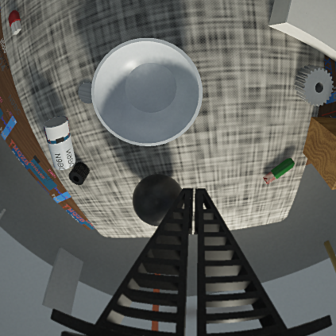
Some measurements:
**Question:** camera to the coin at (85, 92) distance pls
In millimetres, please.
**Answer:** That's 178 millimetres.

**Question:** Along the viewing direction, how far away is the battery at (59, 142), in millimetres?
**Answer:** Close to 189 millimetres.

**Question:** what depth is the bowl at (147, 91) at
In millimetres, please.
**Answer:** 173 millimetres or so.

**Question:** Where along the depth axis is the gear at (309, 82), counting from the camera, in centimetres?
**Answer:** Close to 12.6 centimetres.

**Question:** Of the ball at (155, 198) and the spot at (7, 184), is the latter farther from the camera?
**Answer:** yes

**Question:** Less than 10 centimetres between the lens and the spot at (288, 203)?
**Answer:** no

